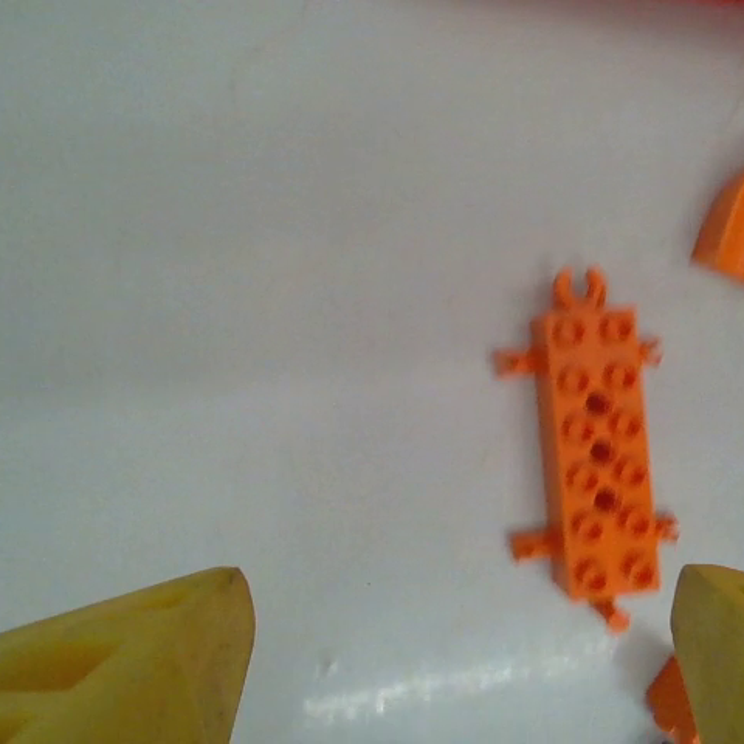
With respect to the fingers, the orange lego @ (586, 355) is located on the right.
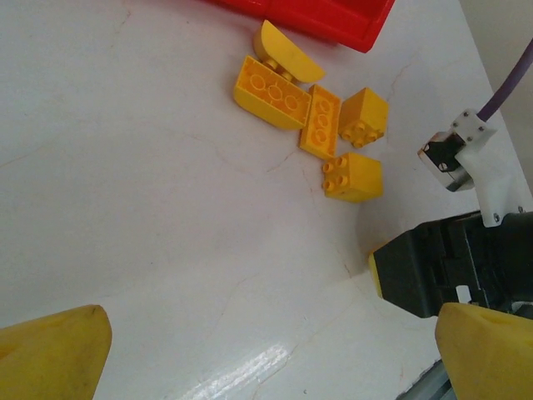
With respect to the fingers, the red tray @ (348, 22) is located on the right.
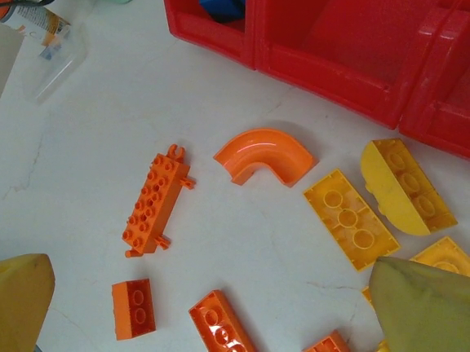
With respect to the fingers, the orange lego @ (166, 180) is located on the left.
